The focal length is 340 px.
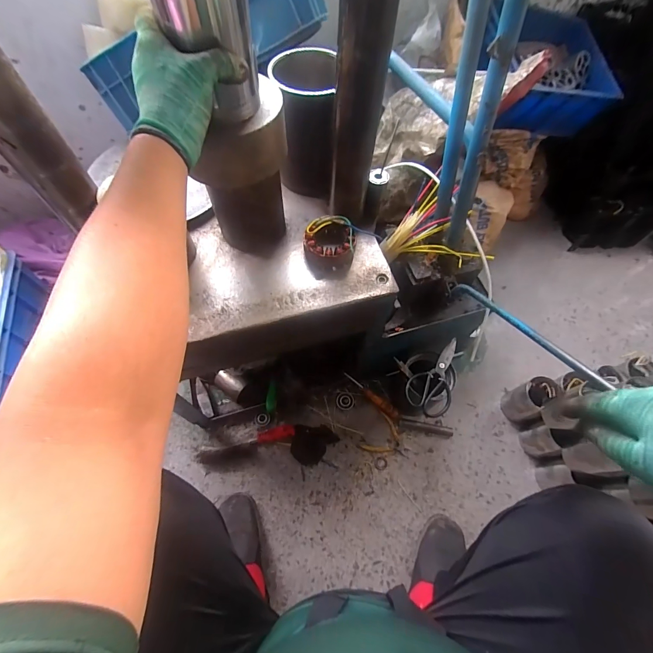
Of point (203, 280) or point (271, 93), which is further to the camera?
point (203, 280)

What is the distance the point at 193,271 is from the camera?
55.3cm

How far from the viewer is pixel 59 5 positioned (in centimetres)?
68.1

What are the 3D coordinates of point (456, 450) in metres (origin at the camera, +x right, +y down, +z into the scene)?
(0.333, 0.316, 0.856)

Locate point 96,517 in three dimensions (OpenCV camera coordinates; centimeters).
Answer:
(-11.7, 9.7, 17.0)

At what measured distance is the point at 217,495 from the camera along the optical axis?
0.795 metres

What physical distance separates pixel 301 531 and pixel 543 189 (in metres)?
1.347

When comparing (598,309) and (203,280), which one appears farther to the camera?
(598,309)

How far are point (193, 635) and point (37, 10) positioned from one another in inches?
43.45

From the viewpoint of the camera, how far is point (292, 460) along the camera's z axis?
0.832 metres

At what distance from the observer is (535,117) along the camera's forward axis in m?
0.900

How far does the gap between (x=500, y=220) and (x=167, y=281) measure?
42.00 inches

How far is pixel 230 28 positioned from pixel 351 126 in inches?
7.43

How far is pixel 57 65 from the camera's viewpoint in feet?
2.490

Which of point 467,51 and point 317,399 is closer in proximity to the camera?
point 467,51

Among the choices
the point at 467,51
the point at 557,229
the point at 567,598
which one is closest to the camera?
the point at 567,598

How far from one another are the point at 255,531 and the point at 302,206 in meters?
0.686

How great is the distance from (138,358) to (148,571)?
0.406ft

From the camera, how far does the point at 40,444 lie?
0.167 metres

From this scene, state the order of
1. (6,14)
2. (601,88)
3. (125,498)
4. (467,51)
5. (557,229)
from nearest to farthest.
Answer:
1. (125,498)
2. (467,51)
3. (6,14)
4. (601,88)
5. (557,229)

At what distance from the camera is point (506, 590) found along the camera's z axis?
408 millimetres

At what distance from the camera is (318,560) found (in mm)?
742

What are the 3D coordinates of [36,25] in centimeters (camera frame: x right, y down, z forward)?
(-60.1, -62.4, 69.5)
